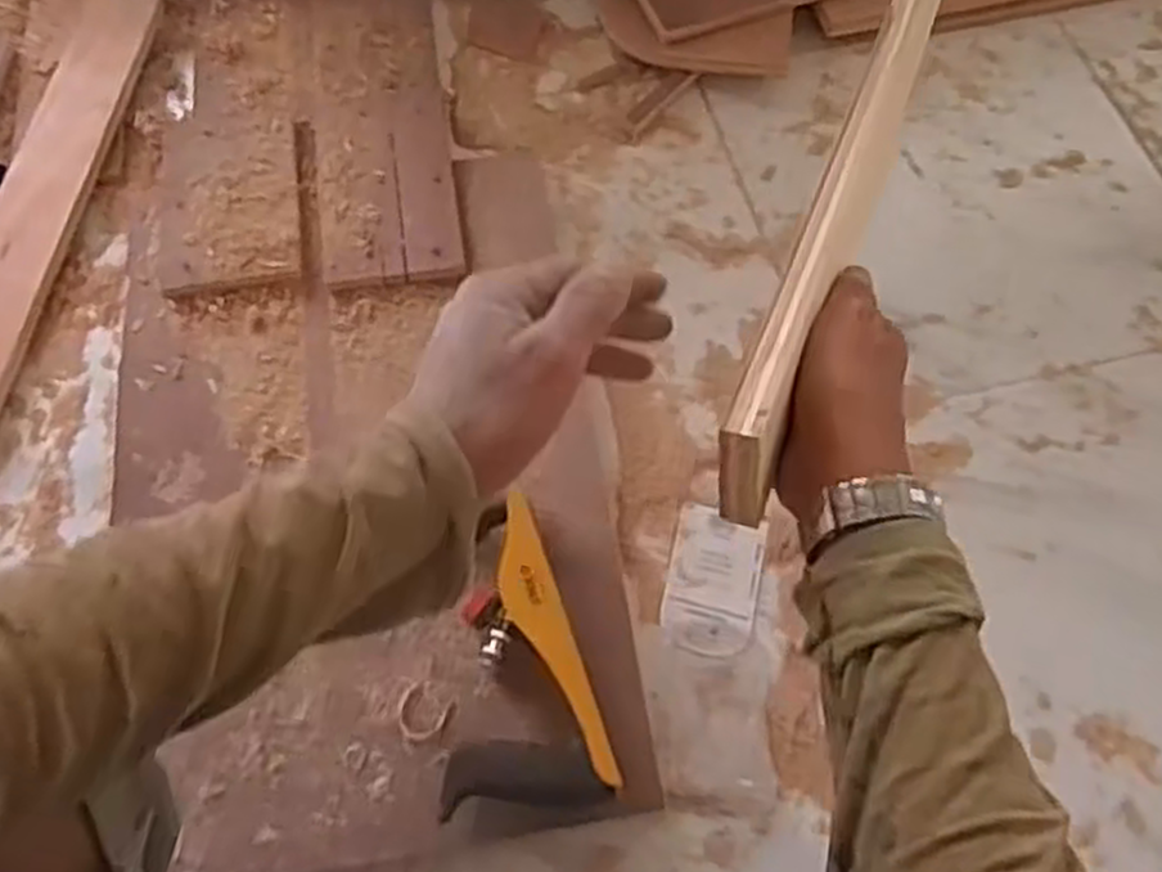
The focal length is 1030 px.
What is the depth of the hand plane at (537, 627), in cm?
71.7
